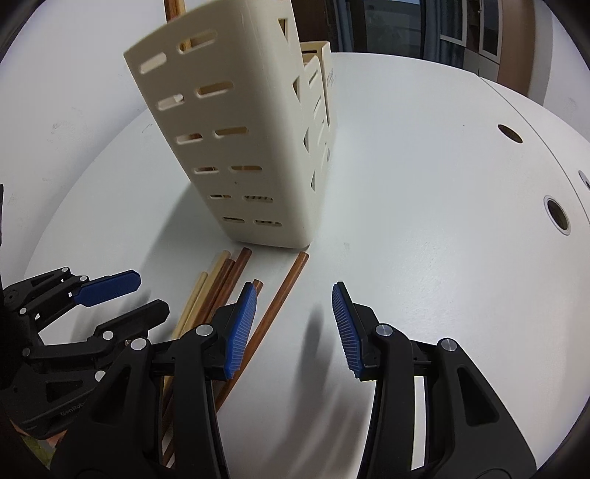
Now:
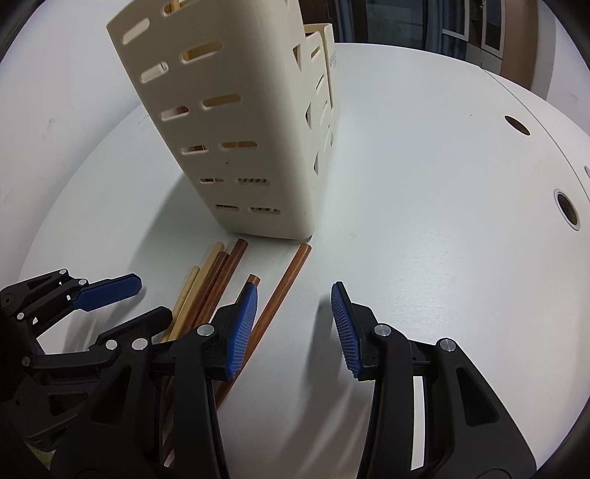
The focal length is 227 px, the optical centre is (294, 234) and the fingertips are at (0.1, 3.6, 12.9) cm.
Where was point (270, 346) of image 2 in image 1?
[270, 348]
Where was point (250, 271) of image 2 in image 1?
[254, 276]
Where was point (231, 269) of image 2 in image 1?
[237, 275]
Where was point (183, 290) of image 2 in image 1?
[192, 294]
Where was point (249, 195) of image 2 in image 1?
[254, 210]
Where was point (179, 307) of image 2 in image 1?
[189, 310]
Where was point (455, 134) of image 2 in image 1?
[449, 144]
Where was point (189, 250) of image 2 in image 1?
[197, 256]
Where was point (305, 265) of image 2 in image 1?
[303, 272]
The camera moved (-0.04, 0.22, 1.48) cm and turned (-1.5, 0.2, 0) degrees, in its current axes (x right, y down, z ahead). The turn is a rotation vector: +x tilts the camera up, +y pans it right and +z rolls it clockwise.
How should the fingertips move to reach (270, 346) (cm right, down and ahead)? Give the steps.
Same point in image 1: (270, 348)
Lens distortion: small
With the camera's turn undone = (270, 348) rotated by (1.5, -0.2, 0) degrees = (270, 341)
Disparity in y = 341 - 346 = -5 px, too small to triangulate
Depth by eye ≈ 12.3 cm
Right of the camera ≈ -1.4 cm
Down from the camera ≈ 6.7 cm
Offset = (right, down, depth) - fingertips = (-1.4, 6.7, 12.3) - (0.1, 3.6, 12.9) = (-1.5, 3.1, -0.6) cm
Would closing now pinch that exact spot? no
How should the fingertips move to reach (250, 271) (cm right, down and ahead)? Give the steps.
Same point in image 1: (254, 276)
Lens distortion: small
With the camera's turn undone = (254, 276) rotated by (1.5, -0.2, 0) degrees = (253, 270)
Disparity in x = 253 - 250 = 3 px, too small to triangulate
Depth by eye ≈ 14.7 cm
Right of the camera = (x - centre x) * depth / focal length = (250 - 294) * 14.7 / 227 = -2.8 cm
Down from the camera = (y - centre y) * depth / focal length = (271 - 234) * 14.7 / 227 = 2.4 cm
Offset = (right, down, depth) - fingertips = (-2.8, 2.4, 14.7) - (0.1, 3.6, 12.9) = (-2.9, -1.2, 1.8) cm
Would closing now pinch that exact spot? no
